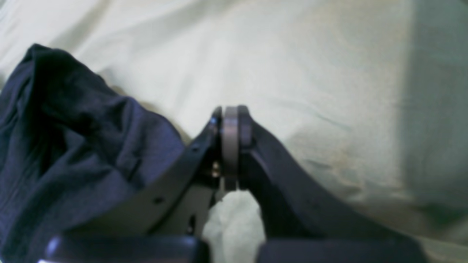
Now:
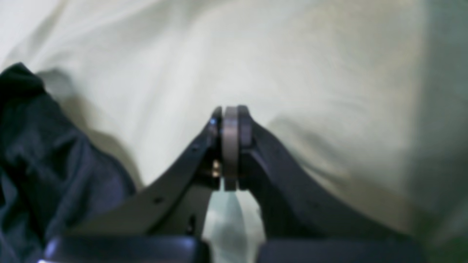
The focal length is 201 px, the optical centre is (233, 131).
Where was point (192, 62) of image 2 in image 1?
[217, 50]
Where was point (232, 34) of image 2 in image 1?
[250, 28]
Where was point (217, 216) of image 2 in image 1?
hidden
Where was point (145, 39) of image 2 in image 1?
[177, 33]
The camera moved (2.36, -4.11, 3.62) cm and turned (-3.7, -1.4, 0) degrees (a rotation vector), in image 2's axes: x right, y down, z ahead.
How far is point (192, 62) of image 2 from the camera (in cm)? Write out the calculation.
In image 1: (217, 50)
Lens distortion: small
With the camera's turn undone = (217, 50) rotated by (3.7, 1.4, 0) degrees = (222, 35)
Disparity in x = 222 - 192 = 30 px
Pixels from centre = 222 - 233 = -11 px
Depth = (focal length * move right - pixels from centre * move ahead) / disparity = (201 * 2.36 - (-11) * 3.62) / 30 = (474.36 - (-39.82)) / 30 = 514.18 / 30 = 17.1 cm
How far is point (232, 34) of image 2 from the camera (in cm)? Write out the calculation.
In image 1: (250, 28)
Lens distortion: small
With the camera's turn undone = (250, 28) rotated by (3.7, 1.4, 0) degrees = (256, 11)
Disparity in x = 256 - 232 = 24 px
Pixels from centre = 256 - 233 = 23 px
Depth = (focal length * move right - pixels from centre * move ahead) / disparity = (201 * 2.36 - 23 * 3.62) / 24 = (474.36 - 83.26) / 24 = 391.1 / 24 = 16.3 cm
